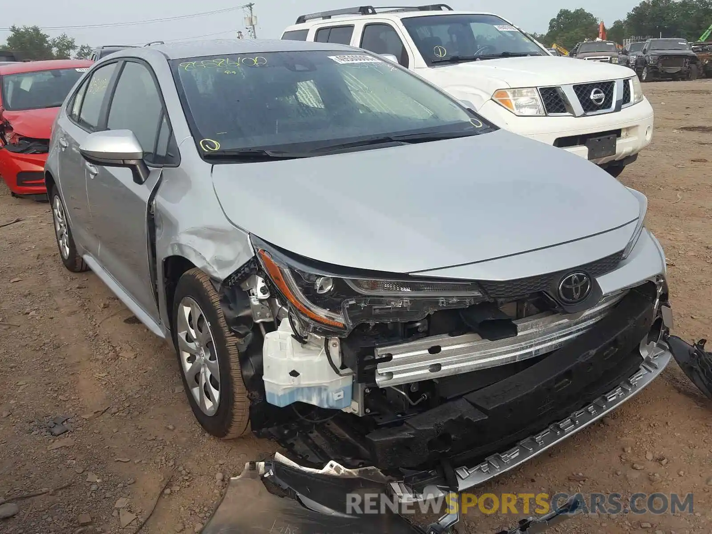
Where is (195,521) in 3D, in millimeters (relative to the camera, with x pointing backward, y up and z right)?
(-2531, -984, -619)

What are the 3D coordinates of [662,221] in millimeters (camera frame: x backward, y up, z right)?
(-5848, 407, 2733)

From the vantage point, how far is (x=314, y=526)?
2.21m

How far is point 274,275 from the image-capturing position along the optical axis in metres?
2.27

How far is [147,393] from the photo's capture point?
346cm

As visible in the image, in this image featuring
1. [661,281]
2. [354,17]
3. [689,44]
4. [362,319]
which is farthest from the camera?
[689,44]

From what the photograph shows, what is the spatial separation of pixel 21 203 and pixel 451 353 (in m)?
7.42

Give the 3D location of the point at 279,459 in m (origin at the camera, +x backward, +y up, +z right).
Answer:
(-2.34, -0.68, -0.27)

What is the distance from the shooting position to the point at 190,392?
9.99 feet

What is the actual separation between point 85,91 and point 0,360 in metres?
1.87

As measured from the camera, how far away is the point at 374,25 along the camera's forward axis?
7598 millimetres

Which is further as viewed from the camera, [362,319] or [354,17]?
[354,17]

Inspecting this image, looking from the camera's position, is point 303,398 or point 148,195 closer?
point 303,398

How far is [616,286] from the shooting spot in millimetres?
2463

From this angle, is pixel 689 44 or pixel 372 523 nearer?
pixel 372 523

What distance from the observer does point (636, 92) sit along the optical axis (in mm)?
6586

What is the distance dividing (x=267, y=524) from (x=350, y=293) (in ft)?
2.83

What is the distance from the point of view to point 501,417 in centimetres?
224

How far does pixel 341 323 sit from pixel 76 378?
2.18m

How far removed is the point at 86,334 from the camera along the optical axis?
13.8 ft

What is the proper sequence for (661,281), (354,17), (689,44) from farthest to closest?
(689,44), (354,17), (661,281)

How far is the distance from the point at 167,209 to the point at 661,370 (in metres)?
2.27

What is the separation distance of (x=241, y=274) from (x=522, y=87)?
171 inches
